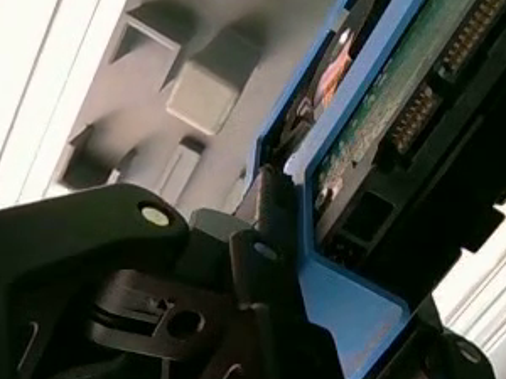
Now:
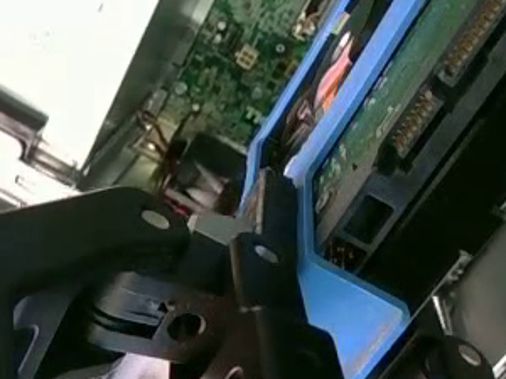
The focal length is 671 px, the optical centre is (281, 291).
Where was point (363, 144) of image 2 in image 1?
moved
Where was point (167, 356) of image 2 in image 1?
on the gripper
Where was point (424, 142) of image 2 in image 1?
moved
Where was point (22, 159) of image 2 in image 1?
out of view
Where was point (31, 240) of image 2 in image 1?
on the gripper
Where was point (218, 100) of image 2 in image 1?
out of view
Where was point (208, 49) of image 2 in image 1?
out of view
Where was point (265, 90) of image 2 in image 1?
out of view
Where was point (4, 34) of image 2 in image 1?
out of view
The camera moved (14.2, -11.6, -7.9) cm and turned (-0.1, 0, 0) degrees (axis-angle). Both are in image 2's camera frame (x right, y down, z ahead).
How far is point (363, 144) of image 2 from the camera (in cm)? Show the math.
Match in image 1: it moved, so can't triangulate
Estimated depth ≈ 14.1 cm
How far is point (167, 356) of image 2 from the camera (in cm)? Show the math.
Match in image 1: it moves with the camera, so can't triangulate
Estimated depth ≈ 11.3 cm
